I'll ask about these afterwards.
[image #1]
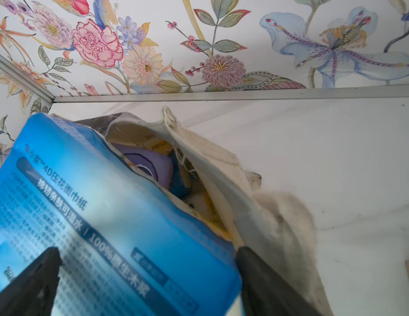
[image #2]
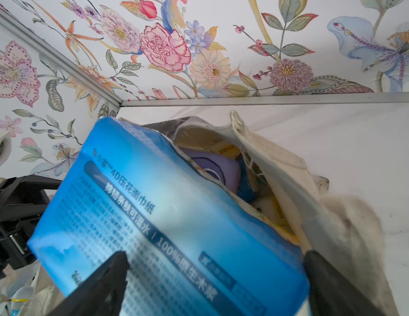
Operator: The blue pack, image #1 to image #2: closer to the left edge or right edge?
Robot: Right edge
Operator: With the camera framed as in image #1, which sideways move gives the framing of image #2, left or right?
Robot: Left
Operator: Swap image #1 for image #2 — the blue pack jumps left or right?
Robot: Right
